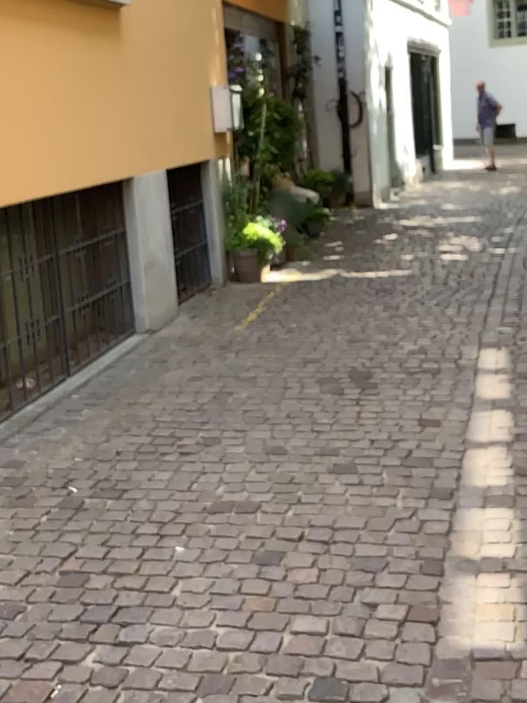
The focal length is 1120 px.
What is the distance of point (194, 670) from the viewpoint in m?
2.90

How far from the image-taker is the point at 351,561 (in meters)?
3.50

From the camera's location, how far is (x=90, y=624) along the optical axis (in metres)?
3.19

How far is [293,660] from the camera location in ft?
9.61

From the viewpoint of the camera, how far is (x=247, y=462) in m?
4.46

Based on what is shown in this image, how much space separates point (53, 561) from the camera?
3.62m

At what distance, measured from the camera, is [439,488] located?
160 inches
